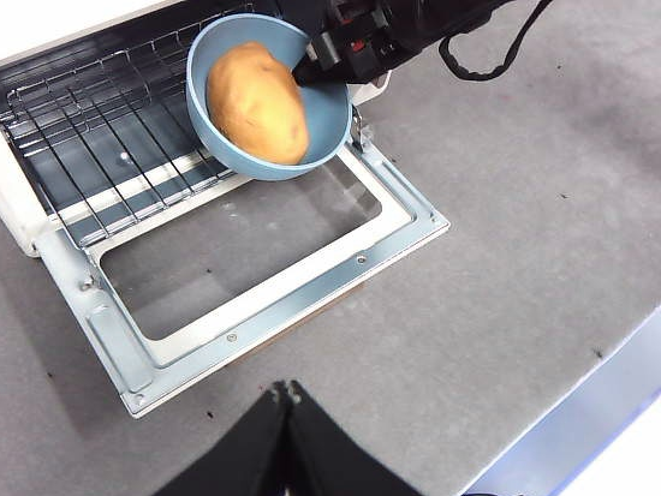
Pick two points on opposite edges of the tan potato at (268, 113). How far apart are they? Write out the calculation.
Physical span ~ 9.1 cm
Opposite edges: (215, 63), (306, 149)
Span in the image = sqrt((306 - 215)**2 + (149 - 63)**2) = 125 px
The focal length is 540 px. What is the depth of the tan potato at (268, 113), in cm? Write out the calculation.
Depth = focal length * physical span / span in the image = 540 * 9.1 / 125 = 39.3 cm
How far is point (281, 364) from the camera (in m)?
0.432
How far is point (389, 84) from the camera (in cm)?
58.8
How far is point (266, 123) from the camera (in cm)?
40.0
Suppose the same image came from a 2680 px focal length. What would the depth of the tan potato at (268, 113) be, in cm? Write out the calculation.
Depth = focal length * physical span / span in the image = 2680 * 9.1 / 125 = 195.1 cm
